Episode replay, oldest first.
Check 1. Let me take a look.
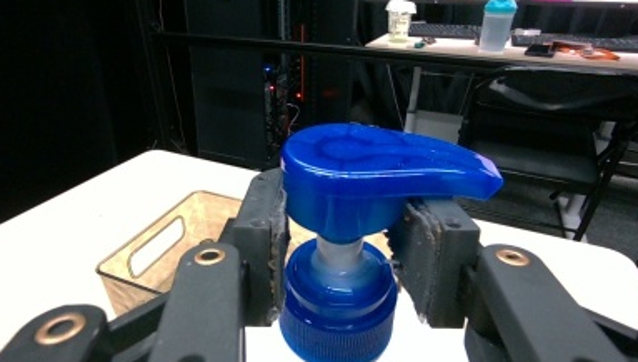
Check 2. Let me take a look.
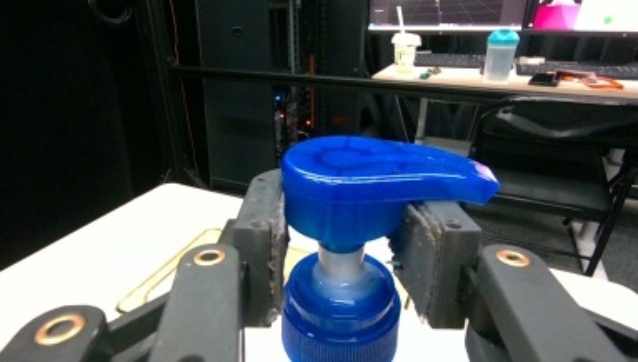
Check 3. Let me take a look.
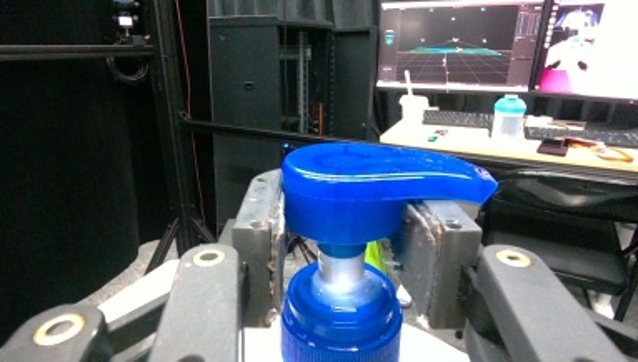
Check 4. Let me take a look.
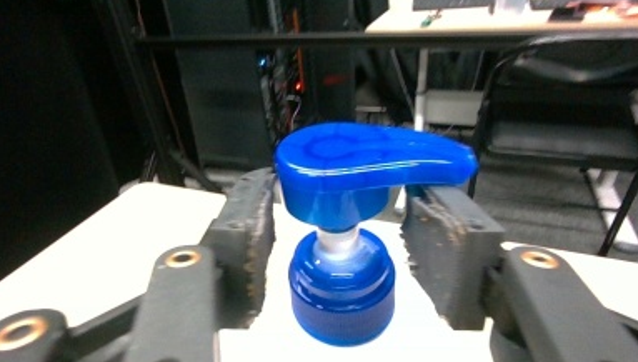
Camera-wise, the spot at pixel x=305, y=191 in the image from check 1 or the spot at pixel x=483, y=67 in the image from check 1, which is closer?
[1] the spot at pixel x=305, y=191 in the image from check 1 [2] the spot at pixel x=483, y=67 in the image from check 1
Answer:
1
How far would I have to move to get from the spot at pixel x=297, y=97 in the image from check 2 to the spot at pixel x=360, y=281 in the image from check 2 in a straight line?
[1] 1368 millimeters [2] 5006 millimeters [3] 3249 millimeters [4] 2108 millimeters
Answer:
4
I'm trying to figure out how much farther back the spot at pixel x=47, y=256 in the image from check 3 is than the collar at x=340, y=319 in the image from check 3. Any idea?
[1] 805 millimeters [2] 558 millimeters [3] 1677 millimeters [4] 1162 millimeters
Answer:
4
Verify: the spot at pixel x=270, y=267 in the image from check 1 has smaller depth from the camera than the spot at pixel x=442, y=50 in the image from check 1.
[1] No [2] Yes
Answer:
2
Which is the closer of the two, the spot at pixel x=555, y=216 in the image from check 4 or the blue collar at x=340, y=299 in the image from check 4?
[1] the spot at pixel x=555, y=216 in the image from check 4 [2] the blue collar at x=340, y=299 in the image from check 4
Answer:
2
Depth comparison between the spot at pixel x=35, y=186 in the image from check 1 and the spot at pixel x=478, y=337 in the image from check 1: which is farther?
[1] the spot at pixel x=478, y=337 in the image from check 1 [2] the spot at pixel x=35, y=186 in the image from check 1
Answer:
2
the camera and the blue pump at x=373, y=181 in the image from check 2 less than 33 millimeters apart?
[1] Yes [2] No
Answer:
2
